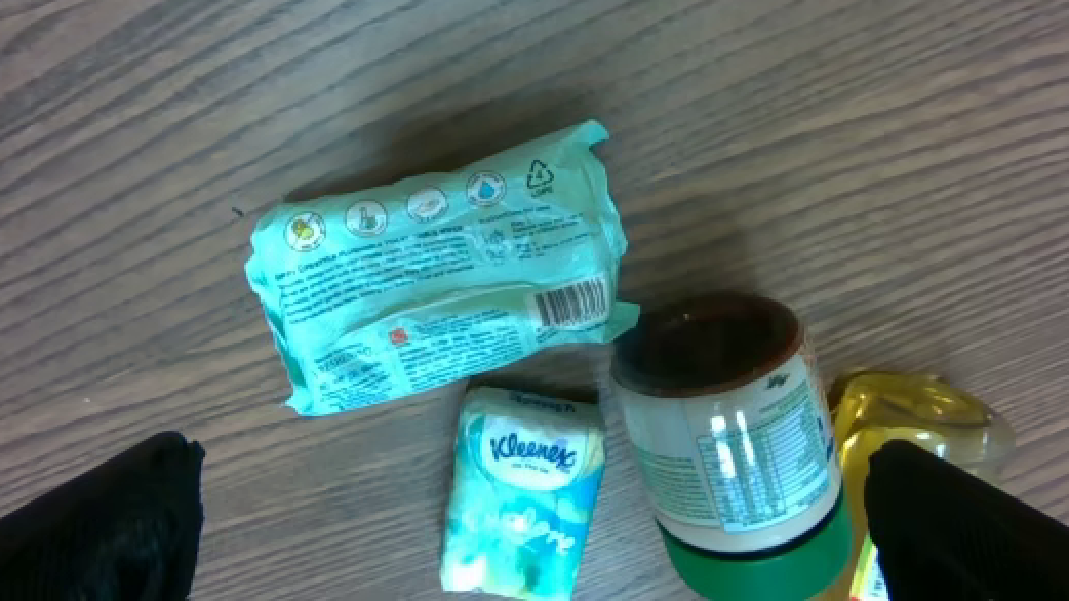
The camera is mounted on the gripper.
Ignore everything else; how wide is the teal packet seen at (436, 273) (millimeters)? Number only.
70

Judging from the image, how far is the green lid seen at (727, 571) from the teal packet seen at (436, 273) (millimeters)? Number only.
133

